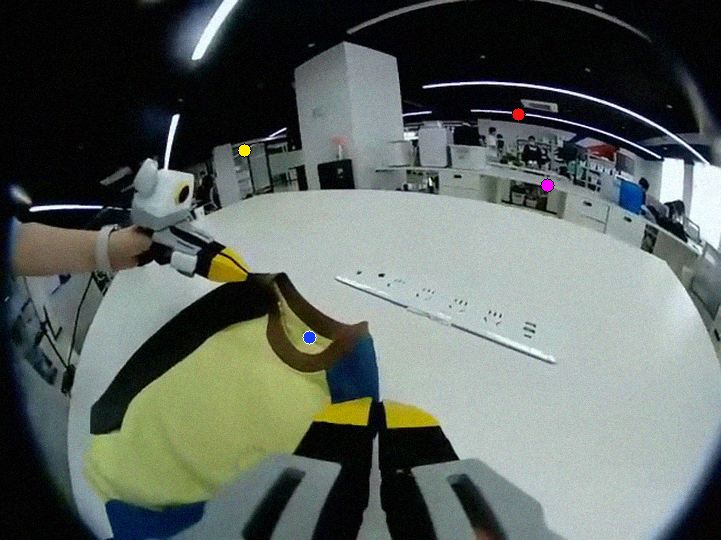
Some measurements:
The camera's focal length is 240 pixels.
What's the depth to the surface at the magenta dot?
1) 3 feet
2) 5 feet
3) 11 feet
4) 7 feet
2
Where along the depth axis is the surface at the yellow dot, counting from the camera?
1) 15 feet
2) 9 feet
1
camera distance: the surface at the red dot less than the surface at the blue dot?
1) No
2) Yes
1
